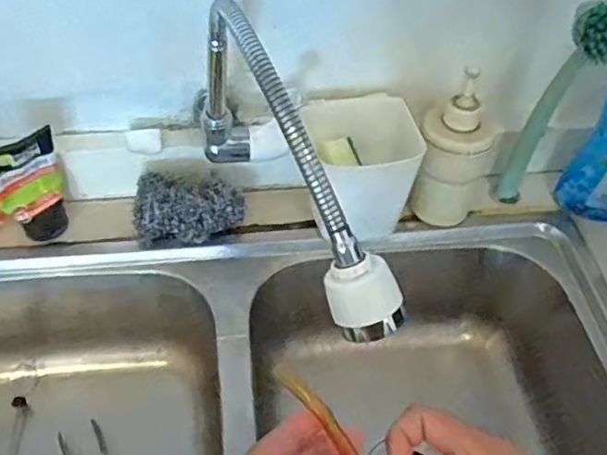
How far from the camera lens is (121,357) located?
77.8 cm

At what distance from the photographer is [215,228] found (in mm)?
649

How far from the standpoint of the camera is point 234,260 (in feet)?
2.217

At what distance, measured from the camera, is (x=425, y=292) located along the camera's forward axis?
791mm

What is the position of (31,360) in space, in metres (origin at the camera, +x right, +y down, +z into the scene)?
(-0.336, 0.165, 0.741)

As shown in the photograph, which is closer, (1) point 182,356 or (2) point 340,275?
(2) point 340,275

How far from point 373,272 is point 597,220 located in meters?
0.415

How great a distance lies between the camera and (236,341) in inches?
24.04

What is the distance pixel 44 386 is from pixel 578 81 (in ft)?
2.379

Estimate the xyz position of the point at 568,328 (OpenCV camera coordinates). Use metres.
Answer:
(0.285, 0.108, 0.665)

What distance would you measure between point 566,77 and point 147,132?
1.444 feet

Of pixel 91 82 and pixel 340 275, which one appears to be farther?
pixel 91 82

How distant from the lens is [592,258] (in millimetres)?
684

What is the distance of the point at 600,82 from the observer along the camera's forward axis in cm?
67.1

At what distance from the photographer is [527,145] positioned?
68.7cm

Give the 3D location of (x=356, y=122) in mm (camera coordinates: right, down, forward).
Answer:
(56, -111, 645)

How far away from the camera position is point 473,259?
0.741 m

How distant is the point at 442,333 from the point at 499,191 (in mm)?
195

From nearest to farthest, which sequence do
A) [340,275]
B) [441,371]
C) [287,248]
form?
[340,275] → [287,248] → [441,371]

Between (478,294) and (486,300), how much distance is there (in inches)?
0.49

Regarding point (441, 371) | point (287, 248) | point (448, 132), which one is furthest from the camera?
point (441, 371)

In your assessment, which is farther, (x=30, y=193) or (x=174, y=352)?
(x=174, y=352)

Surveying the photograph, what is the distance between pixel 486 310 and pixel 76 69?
1.791 feet
